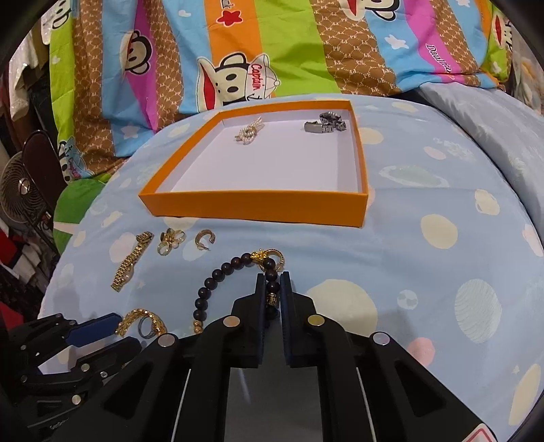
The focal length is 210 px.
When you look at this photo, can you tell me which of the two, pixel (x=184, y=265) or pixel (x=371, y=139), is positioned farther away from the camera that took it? pixel (x=371, y=139)
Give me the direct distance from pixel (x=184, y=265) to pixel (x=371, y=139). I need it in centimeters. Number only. 24.1
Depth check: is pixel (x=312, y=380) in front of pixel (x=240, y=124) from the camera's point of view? yes
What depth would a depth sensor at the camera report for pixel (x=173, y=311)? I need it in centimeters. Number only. 13.3
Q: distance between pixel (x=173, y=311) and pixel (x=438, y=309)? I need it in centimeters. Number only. 18.0
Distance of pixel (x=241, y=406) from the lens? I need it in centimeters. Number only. 8.6
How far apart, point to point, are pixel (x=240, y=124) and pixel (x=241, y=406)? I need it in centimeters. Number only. 34.9
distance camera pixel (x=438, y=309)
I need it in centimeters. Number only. 9.3
